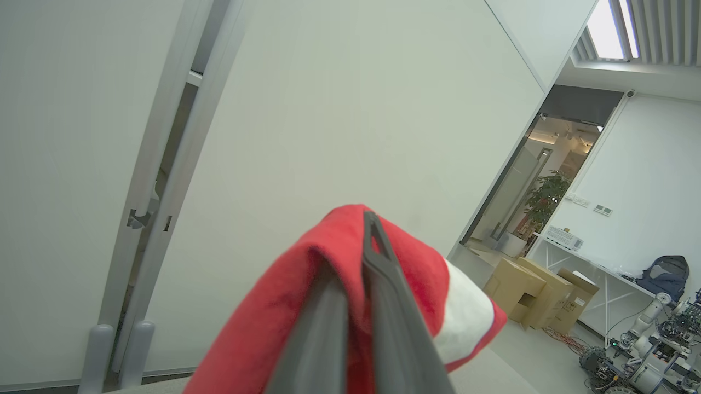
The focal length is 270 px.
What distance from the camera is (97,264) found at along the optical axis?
1.537 feet

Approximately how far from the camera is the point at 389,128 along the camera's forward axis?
2.041ft

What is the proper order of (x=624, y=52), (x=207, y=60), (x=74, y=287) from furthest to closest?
(x=624, y=52)
(x=74, y=287)
(x=207, y=60)

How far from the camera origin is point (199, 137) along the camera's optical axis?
45.7 cm

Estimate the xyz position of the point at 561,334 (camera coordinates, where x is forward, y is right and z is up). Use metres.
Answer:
(1.897, 1.533, -0.858)

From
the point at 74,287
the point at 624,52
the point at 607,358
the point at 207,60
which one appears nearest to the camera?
the point at 207,60

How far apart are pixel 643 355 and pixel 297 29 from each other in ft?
6.943

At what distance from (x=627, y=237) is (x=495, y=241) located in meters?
1.429

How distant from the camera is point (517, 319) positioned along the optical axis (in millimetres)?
1864

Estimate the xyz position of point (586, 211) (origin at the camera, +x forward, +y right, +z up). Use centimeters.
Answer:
(229.5, 207.7, 5.4)

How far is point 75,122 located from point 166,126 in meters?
0.121

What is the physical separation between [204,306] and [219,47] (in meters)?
0.537

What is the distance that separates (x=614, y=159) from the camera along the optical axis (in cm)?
223.7

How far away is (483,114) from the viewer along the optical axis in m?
0.763

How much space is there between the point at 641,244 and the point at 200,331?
2.920 m

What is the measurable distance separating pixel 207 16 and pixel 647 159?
123.43 inches

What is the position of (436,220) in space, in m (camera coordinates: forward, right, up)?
(0.866, 0.274, -0.008)

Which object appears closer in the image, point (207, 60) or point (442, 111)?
point (207, 60)

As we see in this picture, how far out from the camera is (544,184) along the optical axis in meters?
3.141

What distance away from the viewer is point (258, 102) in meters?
0.472

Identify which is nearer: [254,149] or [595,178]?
[254,149]

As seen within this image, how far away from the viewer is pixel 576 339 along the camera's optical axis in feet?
6.227
